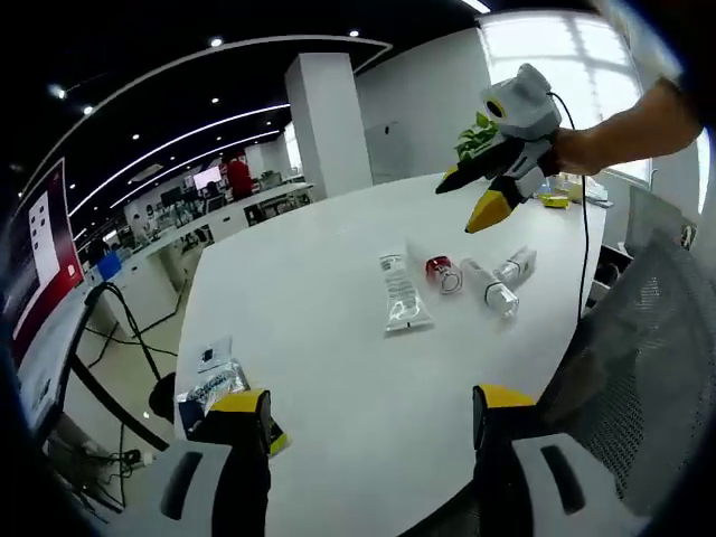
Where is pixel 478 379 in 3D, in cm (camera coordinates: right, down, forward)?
(10.9, 9.8, 20.0)

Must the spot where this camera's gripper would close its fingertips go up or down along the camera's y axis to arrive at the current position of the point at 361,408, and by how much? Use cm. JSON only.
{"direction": "down", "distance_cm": 7.0}

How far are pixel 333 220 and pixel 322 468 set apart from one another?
0.693 m

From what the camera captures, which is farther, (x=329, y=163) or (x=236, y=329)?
(x=329, y=163)

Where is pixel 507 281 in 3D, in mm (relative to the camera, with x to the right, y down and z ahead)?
(207, 1, 307)

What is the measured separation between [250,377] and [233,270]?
394 millimetres

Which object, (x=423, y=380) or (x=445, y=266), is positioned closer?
(x=423, y=380)

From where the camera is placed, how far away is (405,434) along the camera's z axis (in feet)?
0.554

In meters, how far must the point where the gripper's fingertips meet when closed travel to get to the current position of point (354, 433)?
0.100

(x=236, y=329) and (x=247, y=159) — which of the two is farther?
(x=247, y=159)

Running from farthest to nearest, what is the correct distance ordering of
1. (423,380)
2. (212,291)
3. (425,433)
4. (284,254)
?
1. (284,254)
2. (212,291)
3. (423,380)
4. (425,433)

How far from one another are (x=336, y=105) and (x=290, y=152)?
2877 millimetres

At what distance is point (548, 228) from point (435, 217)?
323 millimetres

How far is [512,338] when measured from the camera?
232mm

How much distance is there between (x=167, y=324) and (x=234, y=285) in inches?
89.63

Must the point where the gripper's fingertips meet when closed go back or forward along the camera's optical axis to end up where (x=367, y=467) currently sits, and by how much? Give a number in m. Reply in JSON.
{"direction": "forward", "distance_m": 0.023}

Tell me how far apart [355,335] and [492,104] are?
1.027 ft

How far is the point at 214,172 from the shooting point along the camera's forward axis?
406.6 centimetres

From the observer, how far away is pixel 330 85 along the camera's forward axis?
88.35 inches

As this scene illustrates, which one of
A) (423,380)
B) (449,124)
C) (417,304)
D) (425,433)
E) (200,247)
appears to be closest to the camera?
(425,433)

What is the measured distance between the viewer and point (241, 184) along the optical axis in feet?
11.446

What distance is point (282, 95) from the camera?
11.446 feet

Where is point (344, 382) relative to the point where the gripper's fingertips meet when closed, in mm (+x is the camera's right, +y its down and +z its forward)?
(-22, 55, 105)

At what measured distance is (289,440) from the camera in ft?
0.570

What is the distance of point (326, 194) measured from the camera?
285.9 centimetres

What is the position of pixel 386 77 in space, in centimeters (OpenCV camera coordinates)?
(27.8, -300.9, 253.1)

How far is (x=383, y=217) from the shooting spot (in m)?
0.694
